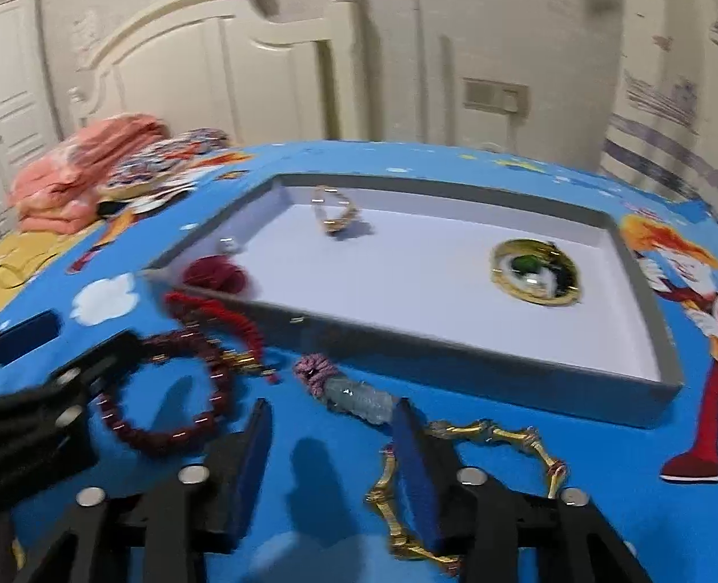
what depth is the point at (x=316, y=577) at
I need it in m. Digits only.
0.088
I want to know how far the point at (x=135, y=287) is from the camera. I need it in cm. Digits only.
23.6
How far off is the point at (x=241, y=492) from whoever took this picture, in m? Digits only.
0.070
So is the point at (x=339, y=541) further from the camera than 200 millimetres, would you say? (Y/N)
N
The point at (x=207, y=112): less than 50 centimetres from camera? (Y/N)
N
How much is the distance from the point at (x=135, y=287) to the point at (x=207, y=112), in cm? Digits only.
109.1
